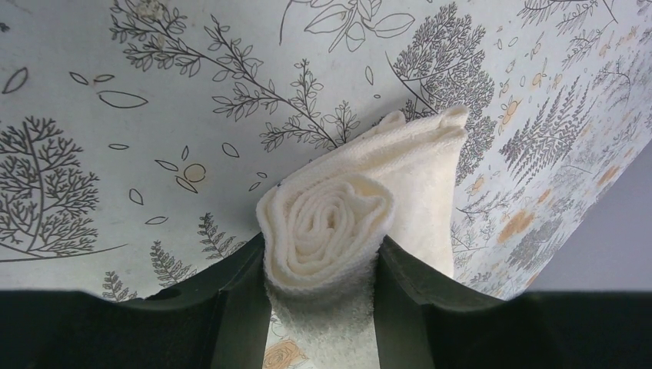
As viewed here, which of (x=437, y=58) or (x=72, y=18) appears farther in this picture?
(x=437, y=58)

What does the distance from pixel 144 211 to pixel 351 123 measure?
3.36 inches

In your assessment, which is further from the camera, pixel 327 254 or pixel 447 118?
pixel 447 118

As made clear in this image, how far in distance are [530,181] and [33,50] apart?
361mm

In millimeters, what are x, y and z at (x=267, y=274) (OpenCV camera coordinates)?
(-20, 30, 113)

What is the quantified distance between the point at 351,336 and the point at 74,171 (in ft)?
0.363

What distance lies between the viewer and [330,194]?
135 mm

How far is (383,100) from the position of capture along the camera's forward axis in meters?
0.145

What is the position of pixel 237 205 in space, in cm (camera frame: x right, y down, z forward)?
(-3.5, 0.7, 13.0)

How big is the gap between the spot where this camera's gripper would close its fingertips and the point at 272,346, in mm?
103

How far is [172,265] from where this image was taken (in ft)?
0.417

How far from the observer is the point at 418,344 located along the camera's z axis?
0.204 ft

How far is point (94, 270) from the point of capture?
0.110m

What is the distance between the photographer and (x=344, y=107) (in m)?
0.134

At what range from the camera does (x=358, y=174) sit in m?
0.142

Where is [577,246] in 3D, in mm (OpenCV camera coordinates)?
(500, 118, 655)

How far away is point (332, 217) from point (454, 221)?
0.165 metres

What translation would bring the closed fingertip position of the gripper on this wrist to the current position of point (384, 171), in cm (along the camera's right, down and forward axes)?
(2.8, -2.7, 0.1)

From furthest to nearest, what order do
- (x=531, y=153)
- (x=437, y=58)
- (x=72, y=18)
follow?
(x=531, y=153)
(x=437, y=58)
(x=72, y=18)

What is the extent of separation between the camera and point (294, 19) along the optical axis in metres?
0.103

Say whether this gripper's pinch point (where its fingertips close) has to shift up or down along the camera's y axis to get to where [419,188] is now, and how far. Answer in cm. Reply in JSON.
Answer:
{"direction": "up", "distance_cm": 1.9}

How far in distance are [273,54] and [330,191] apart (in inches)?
2.22

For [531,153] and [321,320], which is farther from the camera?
[531,153]

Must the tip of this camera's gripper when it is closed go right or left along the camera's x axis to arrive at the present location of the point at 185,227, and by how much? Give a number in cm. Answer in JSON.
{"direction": "left", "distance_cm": 5.0}

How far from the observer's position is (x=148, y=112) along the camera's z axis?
9.3cm

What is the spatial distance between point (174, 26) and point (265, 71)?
29 millimetres

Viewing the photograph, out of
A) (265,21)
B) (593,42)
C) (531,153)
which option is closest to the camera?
(265,21)
